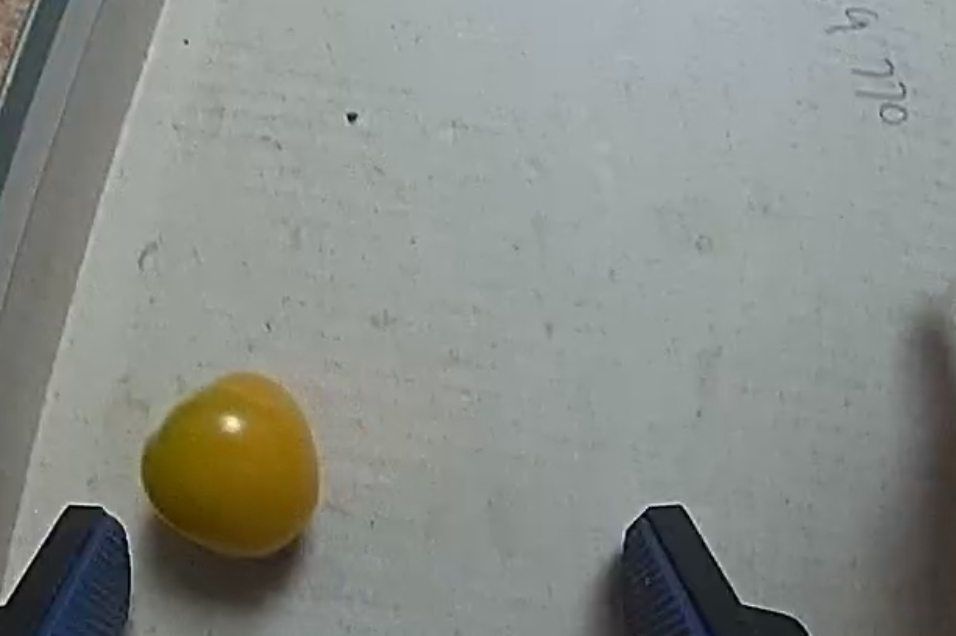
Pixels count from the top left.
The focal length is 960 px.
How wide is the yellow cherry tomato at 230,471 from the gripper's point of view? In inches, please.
Approximately 0.9 in
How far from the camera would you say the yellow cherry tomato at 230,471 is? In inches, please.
Approximately 4.5 in
